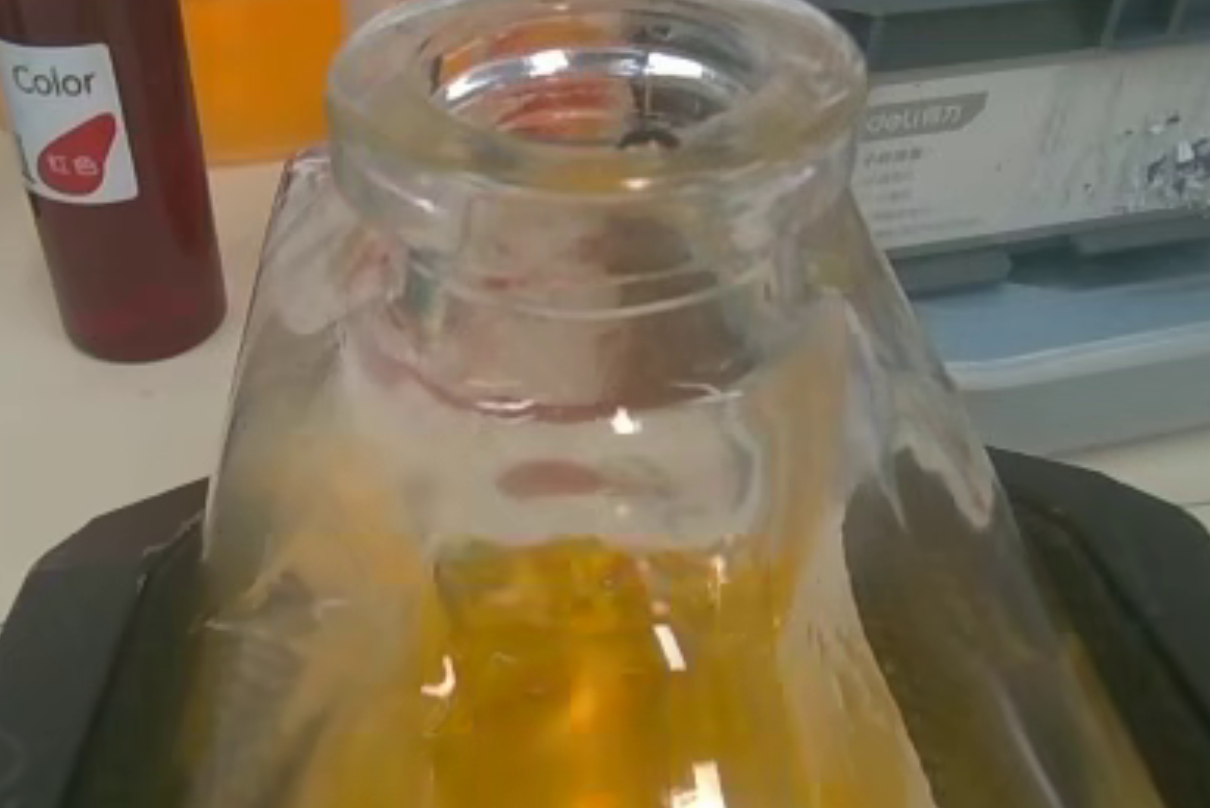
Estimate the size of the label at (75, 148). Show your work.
Real size ≈ 3.2 cm
Edges: (50, 49), (89, 203)
Apparent size = √((89 − 50)² + (203 − 49)²) = 159 px
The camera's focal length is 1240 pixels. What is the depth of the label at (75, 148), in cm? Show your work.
Distance = focal length × real size ÷ apparent size = 1240 × 3.2 ÷ 159 = 25.0 cm
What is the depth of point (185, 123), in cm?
25.6
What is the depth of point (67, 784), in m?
0.061
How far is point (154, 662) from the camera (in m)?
0.070
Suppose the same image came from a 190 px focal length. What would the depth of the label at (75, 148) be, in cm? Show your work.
Distance = focal length × real size ÷ apparent size = 190 × 3.2 ÷ 159 = 3.8 cm
